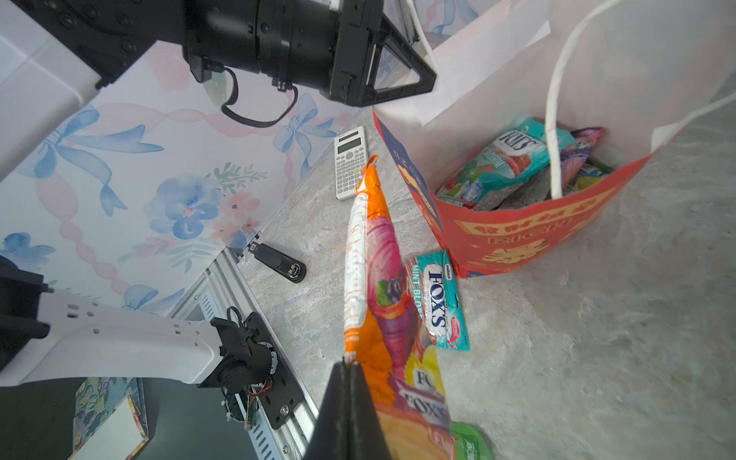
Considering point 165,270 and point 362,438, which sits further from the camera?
point 165,270

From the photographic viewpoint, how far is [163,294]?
2.109 feet

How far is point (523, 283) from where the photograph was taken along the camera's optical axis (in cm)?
35.9

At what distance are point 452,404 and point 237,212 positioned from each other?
0.578 m

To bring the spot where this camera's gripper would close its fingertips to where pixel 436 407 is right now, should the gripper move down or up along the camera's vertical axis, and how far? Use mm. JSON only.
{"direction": "down", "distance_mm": 19}

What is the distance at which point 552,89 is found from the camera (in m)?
0.137

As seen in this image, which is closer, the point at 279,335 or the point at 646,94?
the point at 646,94

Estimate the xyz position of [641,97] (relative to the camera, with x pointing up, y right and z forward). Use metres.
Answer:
(0.103, 0.242, 0.213)

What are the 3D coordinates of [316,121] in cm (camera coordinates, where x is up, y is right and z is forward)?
(26.1, -8.1, 66.0)

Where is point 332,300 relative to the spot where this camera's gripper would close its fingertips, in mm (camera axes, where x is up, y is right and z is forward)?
(-72, -30, 388)

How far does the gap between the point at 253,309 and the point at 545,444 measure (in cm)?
51.1

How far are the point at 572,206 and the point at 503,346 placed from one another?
0.809 feet

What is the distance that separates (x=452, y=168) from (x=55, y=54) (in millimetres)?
368

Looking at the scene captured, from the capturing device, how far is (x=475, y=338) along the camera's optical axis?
36.0 centimetres

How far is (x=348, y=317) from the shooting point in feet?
0.340

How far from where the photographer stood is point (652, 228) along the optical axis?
322 millimetres

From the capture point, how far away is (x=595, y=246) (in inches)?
13.38

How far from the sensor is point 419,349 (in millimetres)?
115

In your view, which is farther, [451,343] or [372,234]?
[451,343]

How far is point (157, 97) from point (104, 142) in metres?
0.110

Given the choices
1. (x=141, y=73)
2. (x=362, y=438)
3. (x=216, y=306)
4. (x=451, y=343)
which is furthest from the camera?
(x=216, y=306)

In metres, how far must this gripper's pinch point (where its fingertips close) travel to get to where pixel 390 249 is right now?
0.054

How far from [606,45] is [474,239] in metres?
0.187

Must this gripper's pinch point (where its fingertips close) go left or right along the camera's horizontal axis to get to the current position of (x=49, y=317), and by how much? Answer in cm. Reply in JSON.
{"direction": "left", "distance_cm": 25.5}

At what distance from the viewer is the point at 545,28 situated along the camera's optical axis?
8.78 inches

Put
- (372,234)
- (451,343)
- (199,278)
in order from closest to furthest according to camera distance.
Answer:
(372,234)
(451,343)
(199,278)

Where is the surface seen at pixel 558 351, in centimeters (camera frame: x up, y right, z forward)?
(-14.0, 25.9, 31.7)
